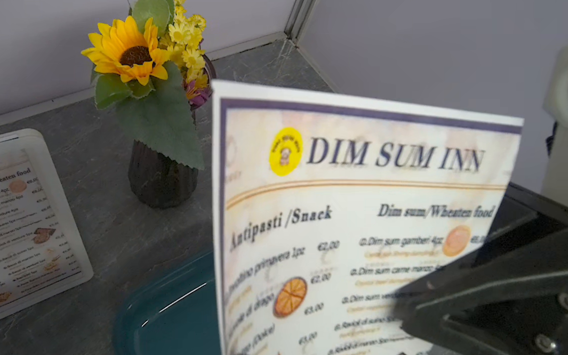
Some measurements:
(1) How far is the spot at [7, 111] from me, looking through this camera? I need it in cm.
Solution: approx. 48.1 cm
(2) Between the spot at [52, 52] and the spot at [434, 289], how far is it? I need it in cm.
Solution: approx. 57.9 cm
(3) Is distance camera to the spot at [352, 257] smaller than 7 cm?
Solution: no
